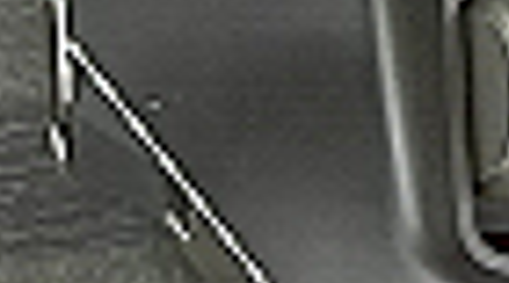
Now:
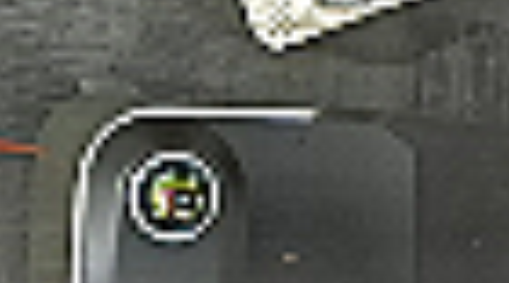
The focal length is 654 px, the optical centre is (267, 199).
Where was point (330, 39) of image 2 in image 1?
out of view
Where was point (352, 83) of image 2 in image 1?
out of view
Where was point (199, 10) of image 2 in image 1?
out of view
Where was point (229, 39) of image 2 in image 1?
out of view
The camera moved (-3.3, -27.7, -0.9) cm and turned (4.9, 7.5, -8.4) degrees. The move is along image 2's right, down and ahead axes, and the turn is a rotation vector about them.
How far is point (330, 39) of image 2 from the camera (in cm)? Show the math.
Same point in image 1: out of view, so can't triangulate
Depth by eye ≈ 72.5 cm
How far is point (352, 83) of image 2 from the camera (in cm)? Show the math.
Same point in image 1: out of view, so can't triangulate
Depth by eye ≈ 73.9 cm
